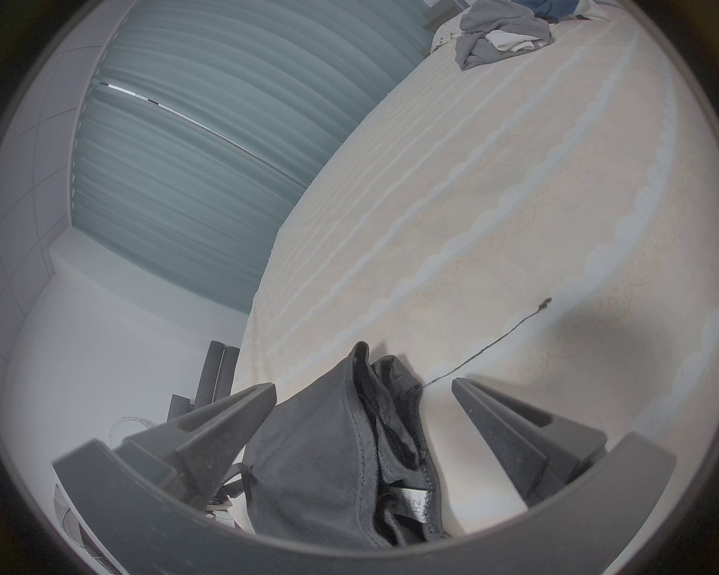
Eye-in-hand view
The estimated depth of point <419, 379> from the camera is 12 centimetres.
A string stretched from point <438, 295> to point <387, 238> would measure 10 centimetres.
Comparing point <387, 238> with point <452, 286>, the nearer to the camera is point <452, 286>.
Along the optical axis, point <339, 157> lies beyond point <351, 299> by 54 centimetres.
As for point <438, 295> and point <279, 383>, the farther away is point <279, 383>.
